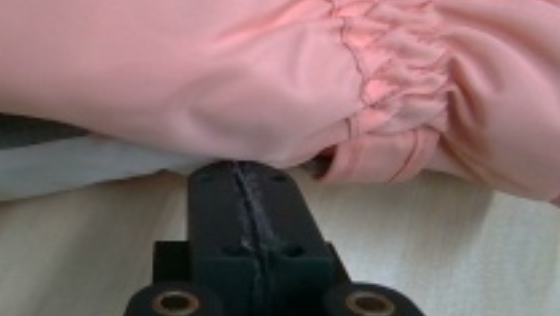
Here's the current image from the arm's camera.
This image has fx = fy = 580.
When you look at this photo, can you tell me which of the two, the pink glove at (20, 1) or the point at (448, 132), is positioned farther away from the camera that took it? The point at (448, 132)
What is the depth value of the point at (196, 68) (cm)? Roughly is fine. About 8 centimetres
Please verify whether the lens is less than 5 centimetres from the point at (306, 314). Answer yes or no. No
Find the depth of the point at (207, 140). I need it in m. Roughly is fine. About 0.09 metres
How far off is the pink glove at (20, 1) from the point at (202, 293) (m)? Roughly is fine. About 0.04 metres
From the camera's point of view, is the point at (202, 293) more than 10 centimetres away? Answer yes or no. No
